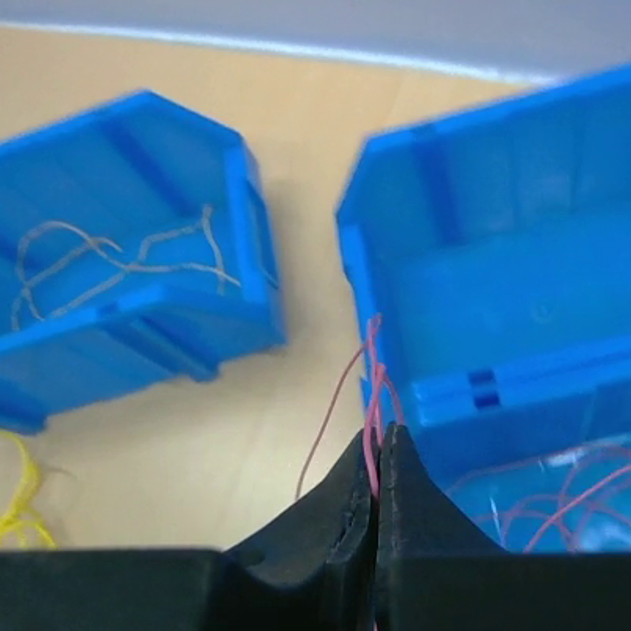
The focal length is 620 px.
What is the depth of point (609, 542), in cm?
33.5
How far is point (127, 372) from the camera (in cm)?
40.0
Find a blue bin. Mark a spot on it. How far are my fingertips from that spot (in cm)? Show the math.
Where the fingertips would meet: at (384, 440), depth: about 14.9 cm
Blue bin: at (91, 255), depth: about 47.8 cm
Forward = object depth - fingertip depth = 47.8 - 14.9 = 32.9 cm
Right of the fingertips: about -23.9 cm
Down from the fingertips: about -10.1 cm
Straight-line distance = sqrt(forward^2 + right^2 + down^2) = sqrt(32.9^2 + (-23.9)^2 + (-10.1)^2) = 41.9 cm
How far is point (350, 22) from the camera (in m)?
0.479
